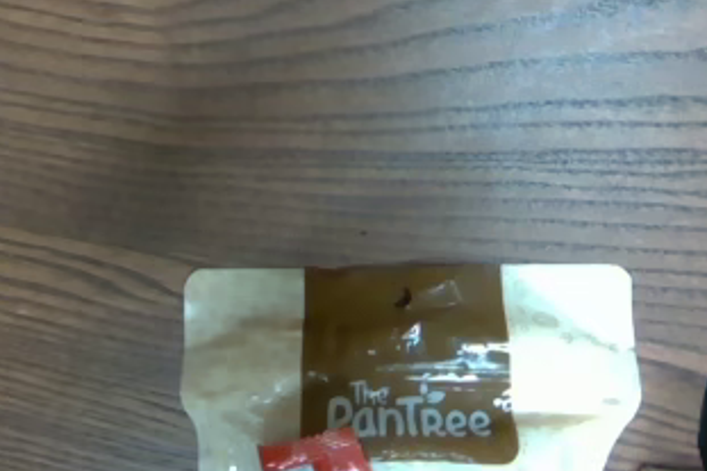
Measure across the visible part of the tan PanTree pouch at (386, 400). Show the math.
Actual size ≈ 15.6 cm
Opposite edges: (183, 400), (639, 400)
Size in pixels = 639 - 183 = 456 px
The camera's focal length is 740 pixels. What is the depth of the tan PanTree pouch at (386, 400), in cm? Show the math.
Depth = focal length · actual size / size in pixels = 740 · 15.6 / 456 = 25.3 cm
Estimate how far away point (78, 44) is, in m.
0.271
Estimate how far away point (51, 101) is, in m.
0.274
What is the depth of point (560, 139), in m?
0.254
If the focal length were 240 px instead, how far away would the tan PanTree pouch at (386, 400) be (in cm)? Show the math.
Depth = focal length · actual size / size in pixels = 240 · 15.6 / 456 = 8.2 cm
